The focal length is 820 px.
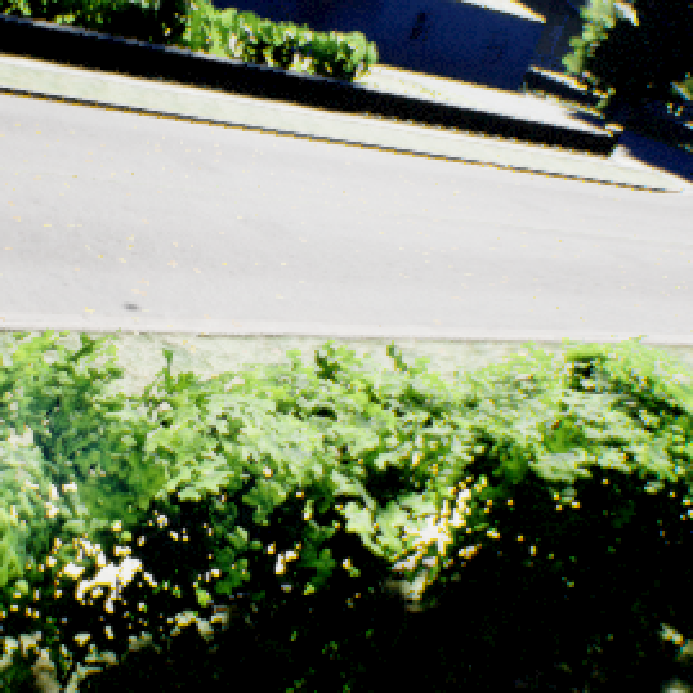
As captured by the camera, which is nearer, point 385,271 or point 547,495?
point 547,495

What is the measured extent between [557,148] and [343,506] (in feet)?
84.2

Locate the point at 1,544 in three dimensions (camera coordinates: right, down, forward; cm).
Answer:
(-105, 61, 239)

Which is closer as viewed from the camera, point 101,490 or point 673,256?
point 101,490

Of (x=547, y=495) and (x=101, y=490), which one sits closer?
(x=101, y=490)

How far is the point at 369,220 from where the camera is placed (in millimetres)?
13462

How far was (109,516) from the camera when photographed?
2.63m

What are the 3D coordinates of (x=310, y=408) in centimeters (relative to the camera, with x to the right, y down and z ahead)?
(-18, 27, 370)

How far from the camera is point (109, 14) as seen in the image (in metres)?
18.1

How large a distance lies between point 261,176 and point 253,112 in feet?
16.9

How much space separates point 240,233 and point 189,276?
203 centimetres

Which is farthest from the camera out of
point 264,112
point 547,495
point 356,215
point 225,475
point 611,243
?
point 264,112

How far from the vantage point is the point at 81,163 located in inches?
451

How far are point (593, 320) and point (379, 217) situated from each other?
3.61 m

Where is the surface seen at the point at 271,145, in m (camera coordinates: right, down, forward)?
(-1.56, -4.04, 16.35)

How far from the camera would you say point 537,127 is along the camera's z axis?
26454 millimetres

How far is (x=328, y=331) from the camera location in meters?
8.70

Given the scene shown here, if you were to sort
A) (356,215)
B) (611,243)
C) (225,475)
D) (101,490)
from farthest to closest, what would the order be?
(611,243) > (356,215) > (225,475) > (101,490)

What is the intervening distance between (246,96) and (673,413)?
16726 millimetres

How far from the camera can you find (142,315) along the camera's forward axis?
7844mm

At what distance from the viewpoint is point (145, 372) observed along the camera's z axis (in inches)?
263

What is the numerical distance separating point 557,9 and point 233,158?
224ft

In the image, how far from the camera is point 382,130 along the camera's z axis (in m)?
21.1
